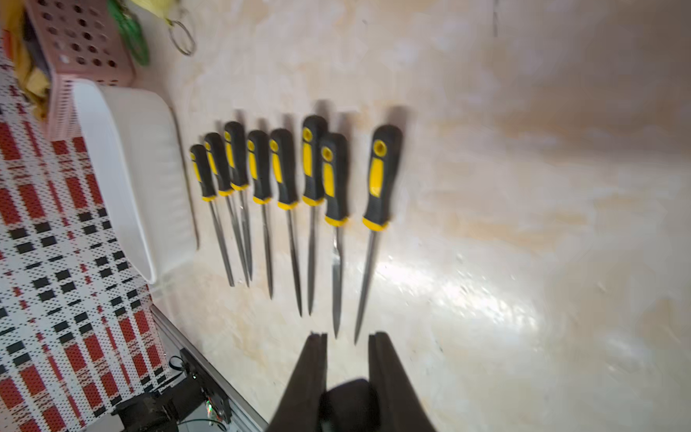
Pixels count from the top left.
**Question:** How much farther off is the point at (346, 193) than the point at (507, 277)?
**Answer:** approx. 5.0 cm

**Question:** Find the distance between the point at (638, 198) and the camera.
**Answer:** approx. 10.3 cm

**Question:** Is the point at (346, 112) more than 10 cm from where the picture was taken? True or false?
**Answer:** true

**Question:** Tell me how far into the scene the point at (40, 319) sits, measured from the camera.
**Answer:** approx. 59.0 cm

**Question:** how far between the point at (187, 132) and the point at (40, 319)
**Answer:** approx. 63.3 cm

**Question:** What's the distance to the point at (524, 333) from the camera position?
**Answer:** approx. 14.5 cm

**Question:** What's the distance to the point at (187, 132) from the camera position?
**Answer:** approx. 32.0 cm

